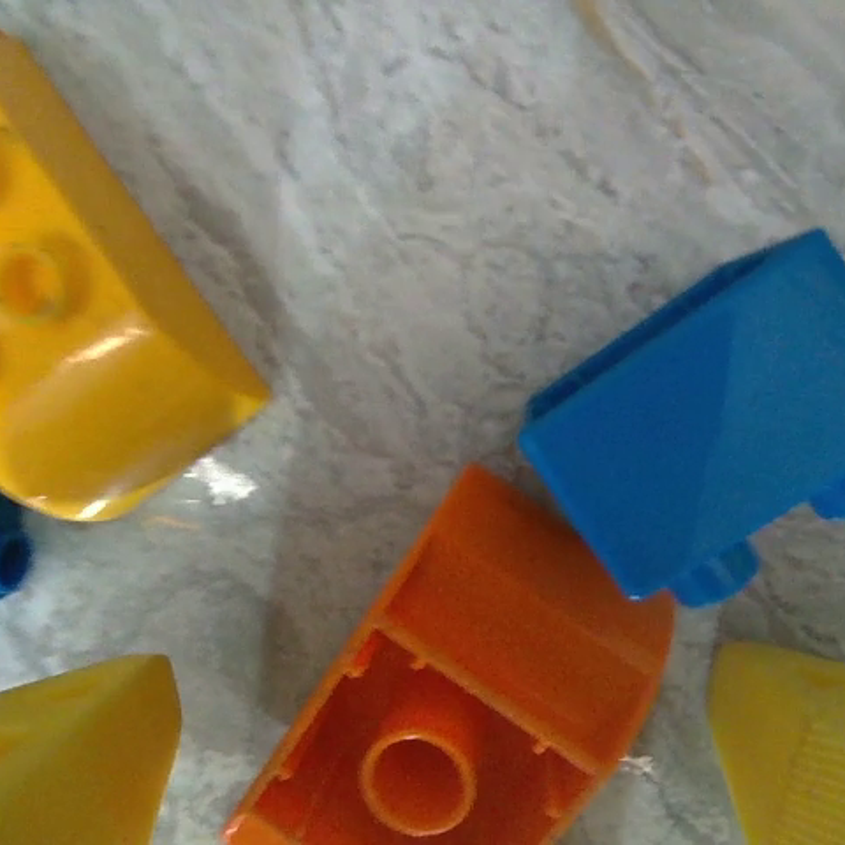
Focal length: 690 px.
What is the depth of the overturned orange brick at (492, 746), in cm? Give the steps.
True size ≈ 3.1 cm
Endpoints: (347, 649), (581, 806)
Size in pixels = sqrt((581 - 347)^2 + (806 - 649)^2) = 282 px
Distance = focal length * true size / size in pixels = 690 * 3.1 / 282 = 7.6 cm
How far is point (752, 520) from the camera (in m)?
0.06
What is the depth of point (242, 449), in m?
0.10
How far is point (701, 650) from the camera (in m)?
0.09
